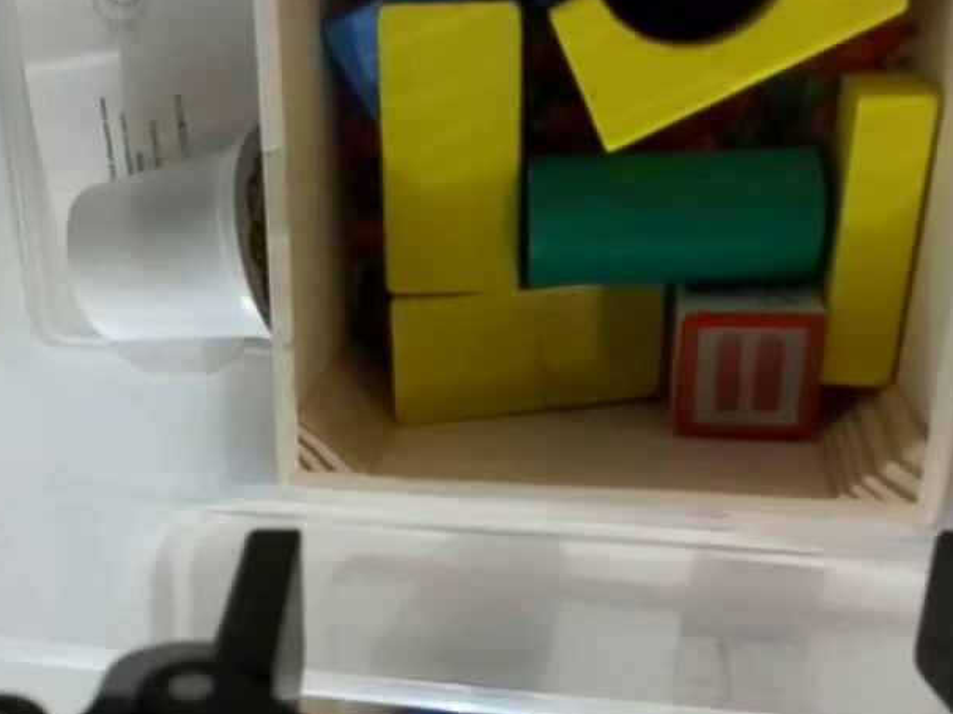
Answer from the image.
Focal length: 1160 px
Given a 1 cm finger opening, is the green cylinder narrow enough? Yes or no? No
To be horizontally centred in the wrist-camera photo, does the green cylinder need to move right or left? left
